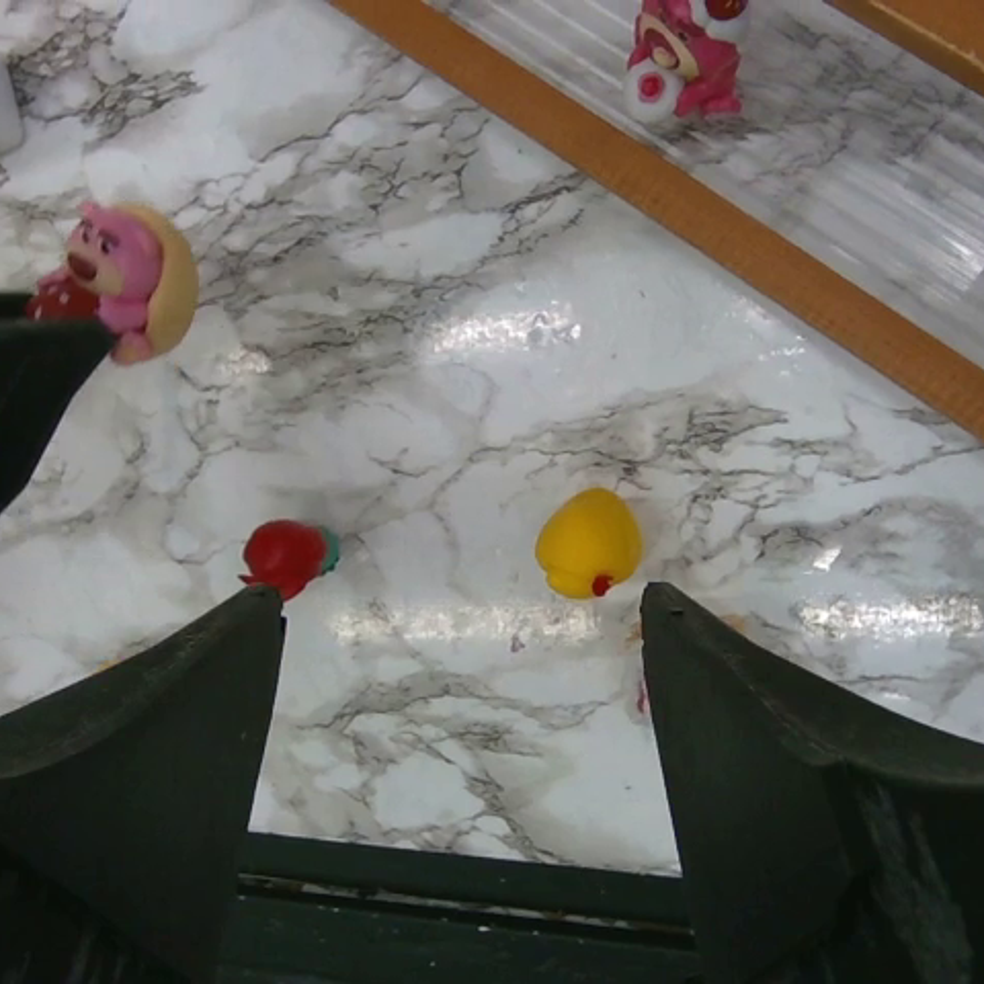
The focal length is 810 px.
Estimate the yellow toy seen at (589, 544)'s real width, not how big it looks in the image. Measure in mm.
45
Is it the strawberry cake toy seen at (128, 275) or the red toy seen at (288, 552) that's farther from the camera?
red toy
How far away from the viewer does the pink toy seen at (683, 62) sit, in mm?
265
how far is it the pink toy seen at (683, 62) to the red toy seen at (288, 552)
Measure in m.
0.24
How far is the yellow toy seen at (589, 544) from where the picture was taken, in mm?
305
